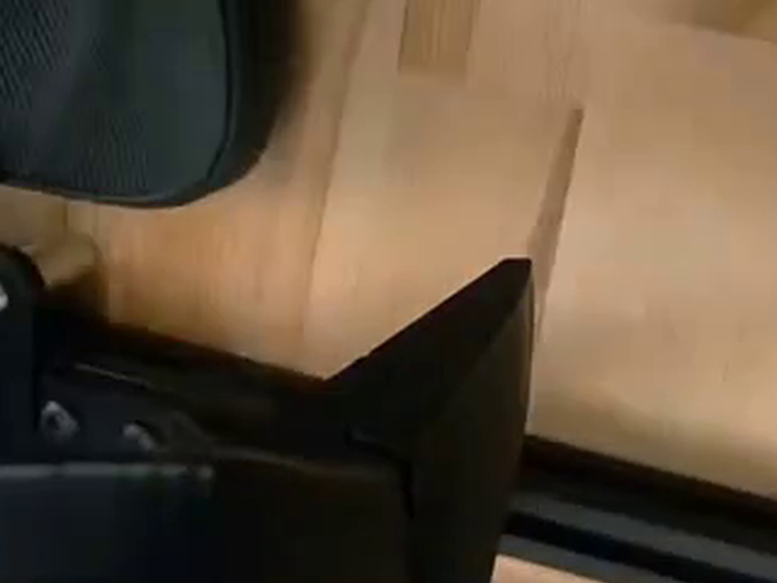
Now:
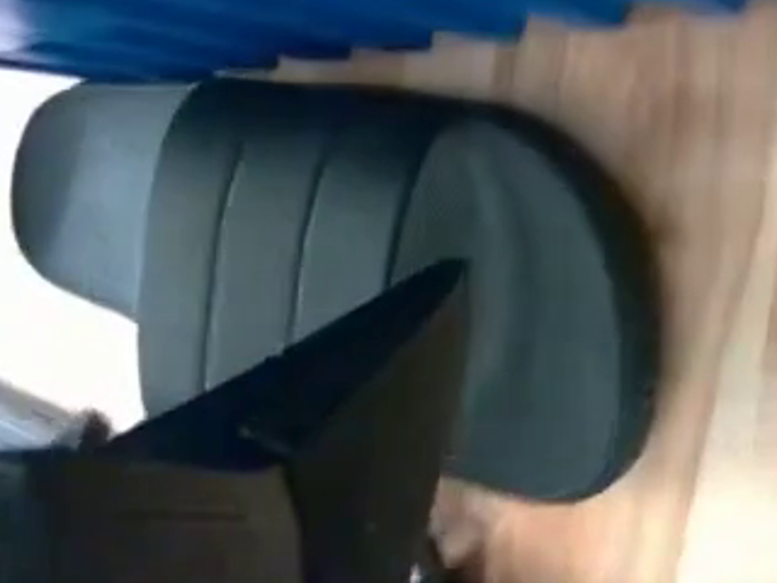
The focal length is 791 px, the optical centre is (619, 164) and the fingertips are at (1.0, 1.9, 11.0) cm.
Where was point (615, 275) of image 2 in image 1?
out of view
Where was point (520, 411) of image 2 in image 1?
[116, 111]
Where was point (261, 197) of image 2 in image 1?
out of view
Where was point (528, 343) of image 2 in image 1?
[116, 32]
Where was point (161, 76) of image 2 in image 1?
out of view
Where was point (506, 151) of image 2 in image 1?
out of view
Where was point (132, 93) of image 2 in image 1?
out of view
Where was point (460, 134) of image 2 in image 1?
out of view
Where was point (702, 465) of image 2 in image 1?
[336, 164]
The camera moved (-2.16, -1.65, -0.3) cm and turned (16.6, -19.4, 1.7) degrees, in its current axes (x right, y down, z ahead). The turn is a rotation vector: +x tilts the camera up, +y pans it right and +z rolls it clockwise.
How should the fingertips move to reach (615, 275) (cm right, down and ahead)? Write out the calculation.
Match in image 1: out of view, so can't triangulate
Estimated depth ≈ 17.7 cm
Right of the camera = (x - centre x) · depth / focal length = (615 - 619) · 17.7 / 791 = -0.1 cm
Down from the camera = (y - centre y) · depth / focal length = (275 - 164) · 17.7 / 791 = 2.5 cm
From the fingertips = (right, down, depth) - fingertips = (-0.1, 2.5, 17.7) - (1.0, 1.9, 11.0) = (-1.1, 0.6, 6.7) cm
Between the fingers? no
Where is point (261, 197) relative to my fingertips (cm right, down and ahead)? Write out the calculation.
Match in image 1: out of view, so can't triangulate
Estimated depth ≈ 20.6 cm
Right of the camera = (x - centre x) · depth / focal length = (261 - 619) · 20.6 / 791 = -9.3 cm
Down from the camera = (y - centre y) · depth / focal length = (197 - 164) · 20.6 / 791 = 0.9 cm
From the fingertips = (right, down, depth) - fingertips = (-9.3, 0.9, 20.6) - (1.0, 1.9, 11.0) = (-10.3, -1.0, 9.6) cm
Between the fingers? no
